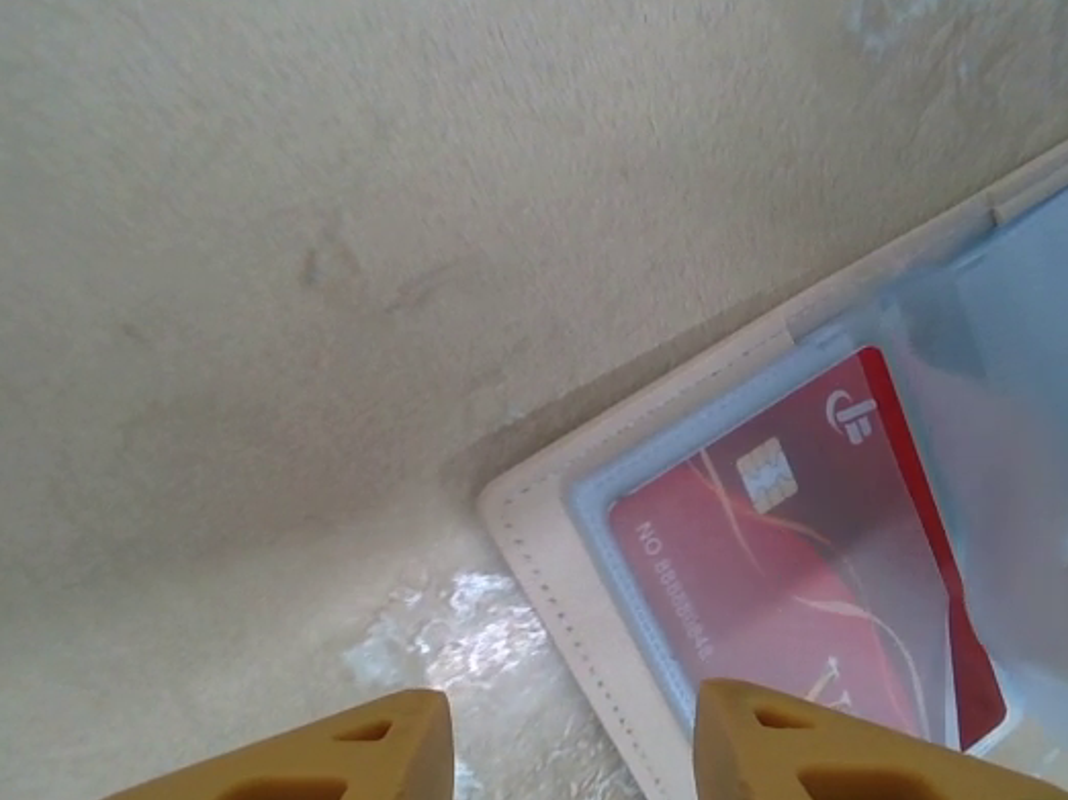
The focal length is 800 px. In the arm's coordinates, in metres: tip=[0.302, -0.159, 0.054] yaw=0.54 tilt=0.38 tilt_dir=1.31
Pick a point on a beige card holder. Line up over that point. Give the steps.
Beige card holder: pixel (524, 512)
Going straight down, the gripper lands at: (501, 589)
Gap right in the picture ≈ 0.003 m
Gap up in the picture ≈ 0.013 m
Picture right, in the arm's axes = (cos(yaw), sin(yaw)) = (cos(0.54), sin(0.54)) = (0.858, 0.514)
Picture up, in the arm's axes = (-sin(yaw), cos(yaw)) = (-0.514, 0.858)
Move = gap right × picture right + gap up × picture up = 0.003 × (0.858, 0.514) + 0.013 × (-0.514, 0.858) = (-0.004, 0.013) m
Goal = tip + move = (0.302, -0.159) + (-0.004, 0.013) = (0.298, -0.146) m
Length of the move = √((-0.004)² + 0.013²) = 0.014 m
Lined up before the move (within 0.02 m)? 0.014 < 0.02, so yes
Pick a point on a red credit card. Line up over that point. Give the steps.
Red credit card: pixel (788, 553)
Going straight down, the gripper lands at: (501, 589)
Gap right in the picture ≈ 0.048 m
Gap up in the picture ≈ 0.005 m
Picture right, in the arm's axes = (cos(yaw), sin(yaw)) = (cos(0.54), sin(0.54)) = (0.858, 0.514)
Picture up, in the arm's axes = (-sin(yaw), cos(yaw)) = (-0.514, 0.858)
Move = gap right × picture right + gap up × picture up = 0.048 × (0.858, 0.514) + 0.005 × (-0.514, 0.858) = (0.039, 0.029) m
Goal = tip + move = (0.302, -0.159) + (0.039, 0.029) = (0.341, -0.130) m
Length of the move = √(0.039² + 0.029²) = 0.049 m
Lined up before the move (within 0.02 m)? 0.049 ≥ 0.02, so no
